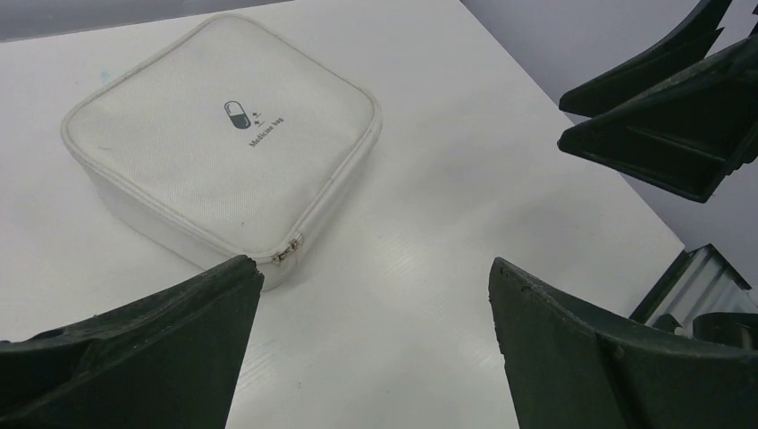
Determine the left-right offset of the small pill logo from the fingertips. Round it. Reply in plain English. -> I'd say 0.14 m left.
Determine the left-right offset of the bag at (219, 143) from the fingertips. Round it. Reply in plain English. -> I'd say 0.15 m left.
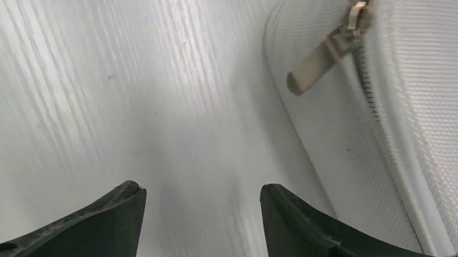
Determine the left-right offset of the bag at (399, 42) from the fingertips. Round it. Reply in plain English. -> I'd say 0.07 m right.
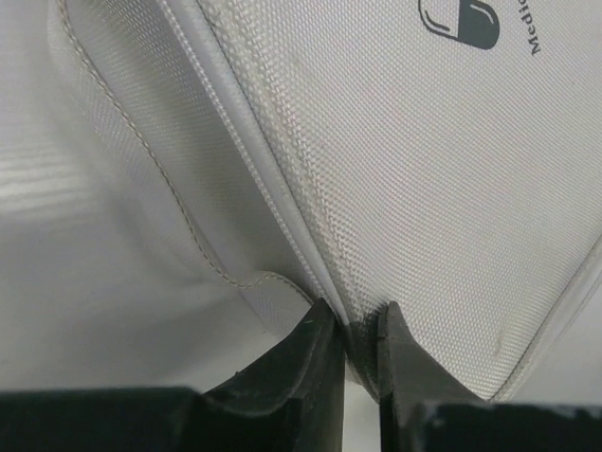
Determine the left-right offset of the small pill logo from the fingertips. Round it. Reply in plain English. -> I'd say 0.03 m right.
